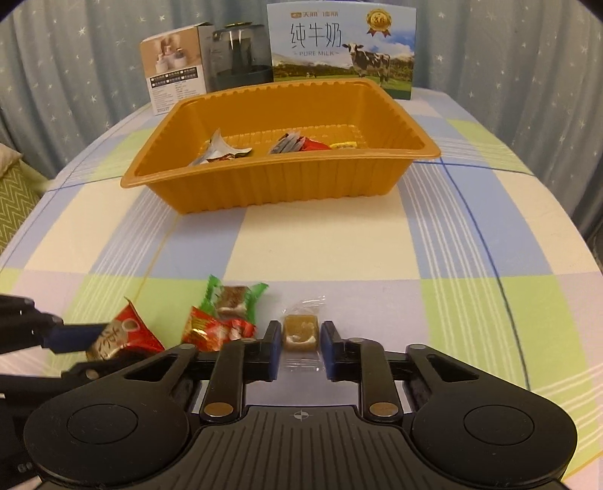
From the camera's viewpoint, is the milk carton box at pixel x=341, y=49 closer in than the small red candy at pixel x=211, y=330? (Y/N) N
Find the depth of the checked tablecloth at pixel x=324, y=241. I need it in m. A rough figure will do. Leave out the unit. 0.22
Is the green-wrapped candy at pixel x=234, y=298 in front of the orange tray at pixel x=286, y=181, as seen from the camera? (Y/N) Y
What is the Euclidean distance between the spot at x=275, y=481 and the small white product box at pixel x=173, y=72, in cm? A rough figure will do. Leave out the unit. 63
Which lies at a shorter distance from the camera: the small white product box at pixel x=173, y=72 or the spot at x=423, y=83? small white product box at pixel x=173, y=72
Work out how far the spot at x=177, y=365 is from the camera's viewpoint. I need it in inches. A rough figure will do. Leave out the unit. 3
